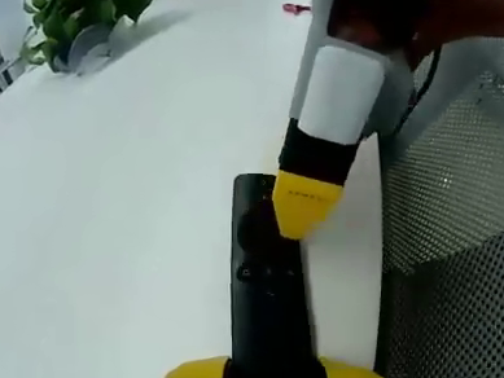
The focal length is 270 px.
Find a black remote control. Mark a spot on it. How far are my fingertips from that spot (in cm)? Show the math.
Where the fingertips would meet: pixel (272, 327), depth ≈ 12.4 cm
Black remote control: pixel (279, 374), depth ≈ 10.4 cm
Forward = object depth − fingertip depth = 10.4 − 12.4 = -2.0 cm
Right of the fingertips ≈ 0.3 cm
Down from the fingertips ≈ 1.4 cm
Total distance = √(forward² + right² + down²) = √((-2.0)² + 0.3² + 1.4²) = 2.5 cm
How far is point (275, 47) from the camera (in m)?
0.340
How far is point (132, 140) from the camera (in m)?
0.227
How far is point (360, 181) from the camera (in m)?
0.189
